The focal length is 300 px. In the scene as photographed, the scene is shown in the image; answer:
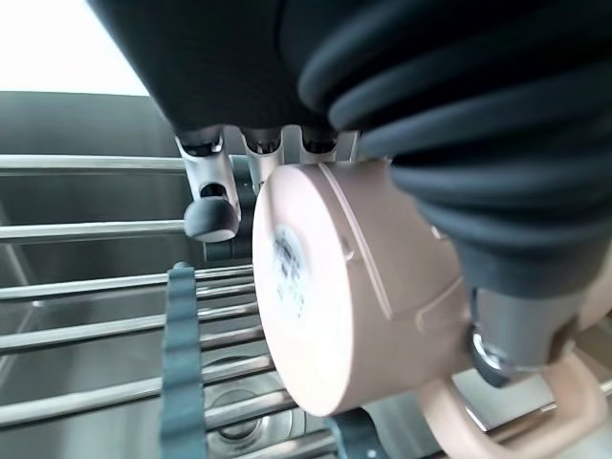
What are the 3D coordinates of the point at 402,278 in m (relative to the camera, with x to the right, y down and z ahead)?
(0.024, 0.009, 0.081)

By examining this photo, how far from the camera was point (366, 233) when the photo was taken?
0.080 m

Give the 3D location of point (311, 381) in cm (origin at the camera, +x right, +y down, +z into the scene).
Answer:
(0.0, 4.6, 10.2)

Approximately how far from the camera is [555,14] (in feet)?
0.121

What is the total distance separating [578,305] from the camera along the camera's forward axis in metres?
0.066

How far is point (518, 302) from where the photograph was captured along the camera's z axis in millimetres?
61

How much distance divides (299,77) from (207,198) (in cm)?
7.6

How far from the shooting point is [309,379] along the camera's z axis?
0.103 metres

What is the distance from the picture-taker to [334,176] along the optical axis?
3.53 inches

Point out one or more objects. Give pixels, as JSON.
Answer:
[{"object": "cup", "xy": [354, 287]}]

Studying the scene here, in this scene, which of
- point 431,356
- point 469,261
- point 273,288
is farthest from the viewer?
point 273,288

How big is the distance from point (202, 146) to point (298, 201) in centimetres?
5.5

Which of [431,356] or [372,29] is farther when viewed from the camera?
[431,356]

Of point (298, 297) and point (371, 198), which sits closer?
point (371, 198)

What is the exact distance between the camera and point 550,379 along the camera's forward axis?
3.83 inches

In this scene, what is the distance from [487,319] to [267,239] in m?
0.081

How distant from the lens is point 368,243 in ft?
0.263
